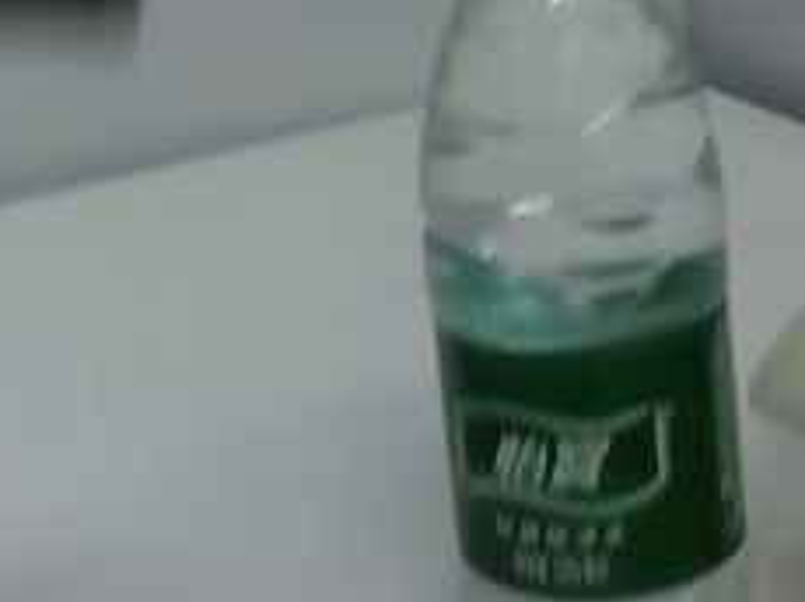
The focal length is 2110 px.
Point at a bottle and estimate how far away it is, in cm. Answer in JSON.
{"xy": [593, 260], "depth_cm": 39.4}
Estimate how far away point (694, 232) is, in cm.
40.0
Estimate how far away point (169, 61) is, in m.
0.820
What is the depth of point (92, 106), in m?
0.815
